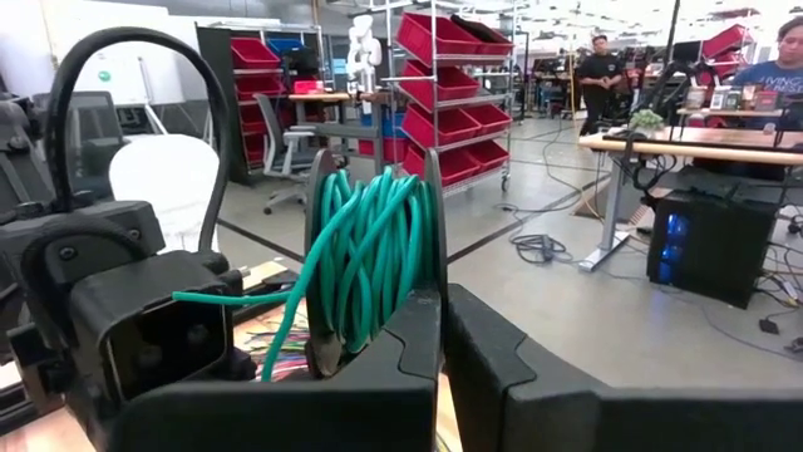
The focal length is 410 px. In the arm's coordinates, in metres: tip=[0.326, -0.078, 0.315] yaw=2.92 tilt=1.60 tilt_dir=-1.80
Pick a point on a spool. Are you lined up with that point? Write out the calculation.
Spool: at (324, 350)
Going straight down, the gripper lands at: (442, 297)
Error right in the image: about -0.034 m
Error up in the image: about -0.003 m
Image right, in the arm's axes = (cos(yaw), sin(yaw)) = (cos(2.92), sin(2.92)) = (-0.976, 0.220)
Image up, in the arm's axes = (-sin(yaw), cos(yaw)) = (-0.220, -0.976)
Move = error right * image right + error up * image up = -0.034 * (-0.976, 0.220) + (-0.003) * (-0.220, -0.976) = (0.034, -0.005) m
New position = tip + move = (0.326, -0.078) + (0.034, -0.005) = (0.360, -0.083) m
Distance to move = sqrt(0.034^2 + (-0.005)^2) = 0.034 m
Lined up (within 0.02 m)? 0.034 >= 0.02, so no
